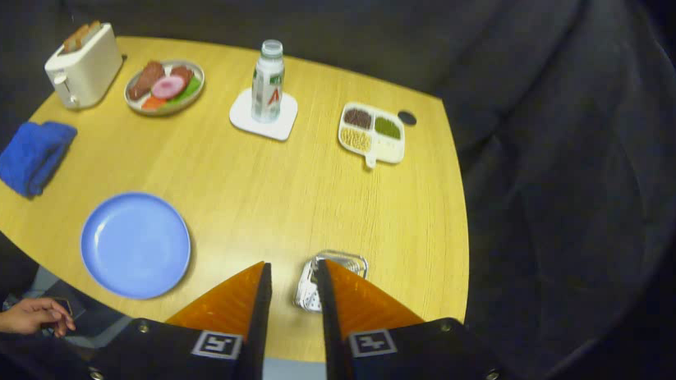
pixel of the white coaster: (264, 117)
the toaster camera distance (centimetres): 33.9
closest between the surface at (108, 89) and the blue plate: blue plate
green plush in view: false
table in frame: true
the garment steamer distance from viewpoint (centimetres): not in frame
